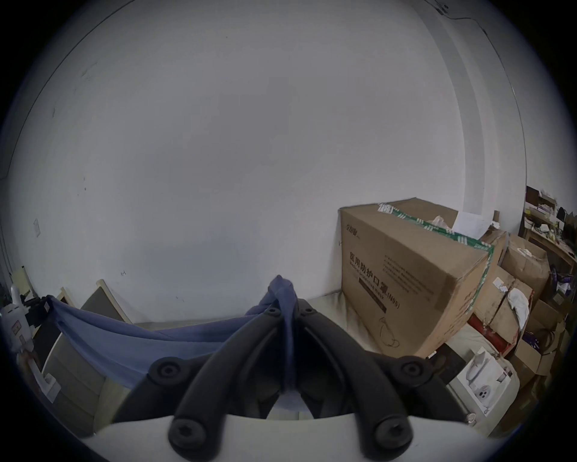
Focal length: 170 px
Prompt: what is distance of the surface at (308, 128) to the camera
In inches, please.
Response: ~24.4 in.

Prompt: Work out how far the surface at (379, 93) is from the camera's viewpoint. In inches, please.
Response: ~22.9 in.

Prompt: Give me the depth of the surface at (368, 306). In inches, please.
Response: ~24.9 in.

Prompt: Tell me how far into the scene the surface at (315, 317) sits, measured from the camera. In inches, please.
Response: ~3.2 in.

Prompt: For this image, determine the depth of the surface at (384, 363). In inches, please.
Response: ~1.9 in.

Prompt: depth of the surface at (178, 324)
In inches, please.
Response: ~30.8 in.

